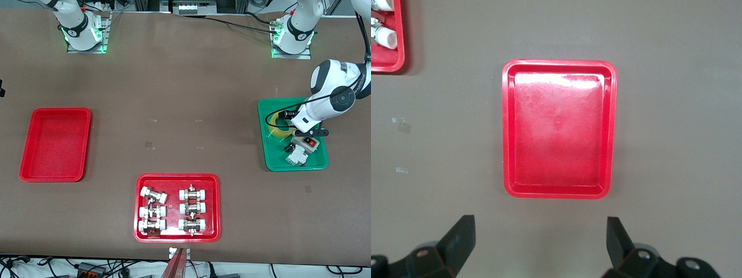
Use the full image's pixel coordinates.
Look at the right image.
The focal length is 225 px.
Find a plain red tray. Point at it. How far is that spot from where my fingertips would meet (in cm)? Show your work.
Where the fingertips would meet: at (543, 221), depth ≈ 16.4 cm
Plain red tray: at (559, 130), depth ≈ 56.0 cm
Forward = object depth - fingertip depth = 56.0 - 16.4 = 39.6 cm
Right of the fingertips ≈ 1.5 cm
Down from the fingertips ≈ -8.3 cm
Total distance = √(forward² + right² + down²) = √(39.6² + 1.5² + (-8.3)²) = 40.5 cm
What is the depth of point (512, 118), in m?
0.547
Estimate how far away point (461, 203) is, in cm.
59.6
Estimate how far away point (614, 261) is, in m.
0.127
